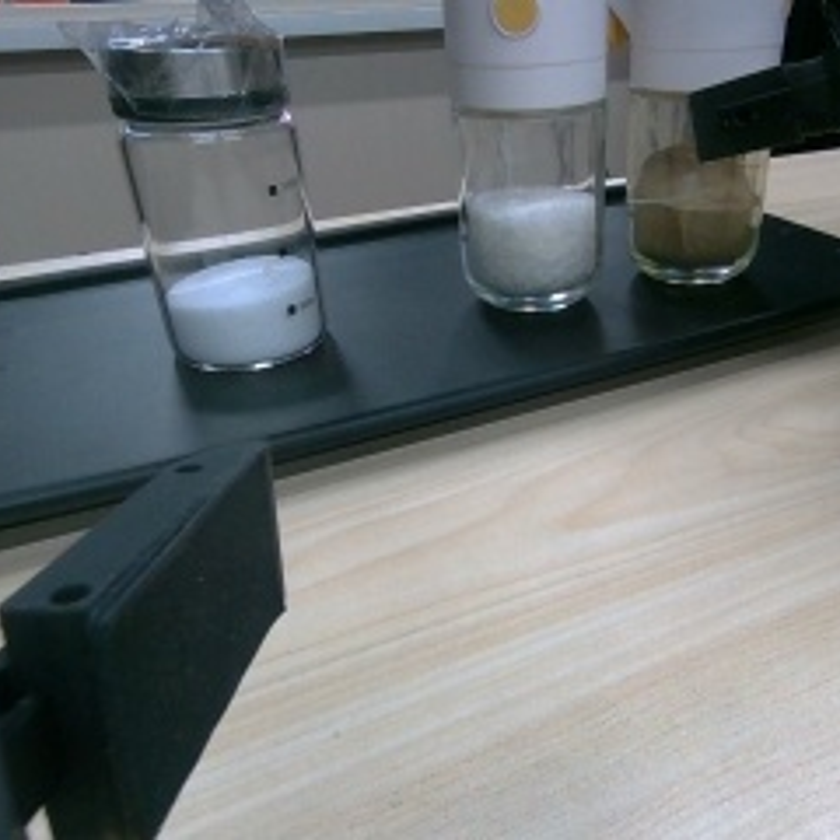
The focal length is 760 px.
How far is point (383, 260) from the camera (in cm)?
37.5
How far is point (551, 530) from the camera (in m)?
0.208
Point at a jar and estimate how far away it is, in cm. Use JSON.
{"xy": [197, 89], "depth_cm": 22.7}
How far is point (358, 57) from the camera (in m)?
1.493
